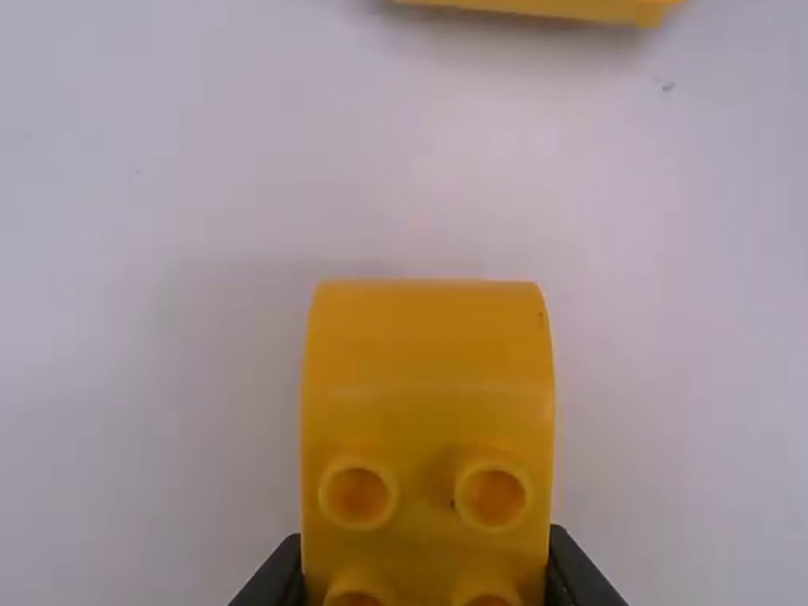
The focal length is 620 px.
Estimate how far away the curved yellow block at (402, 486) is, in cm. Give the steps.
Actual size ≈ 3.1 cm
Edges: (303, 486), (551, 486)
Size in the image = 551 - 303 = 248 px
Depth = focal length × actual size / size in the image = 620 × 3.1 / 248 = 7.8 cm
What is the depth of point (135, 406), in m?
0.121
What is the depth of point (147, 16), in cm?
11.7
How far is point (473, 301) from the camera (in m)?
0.086
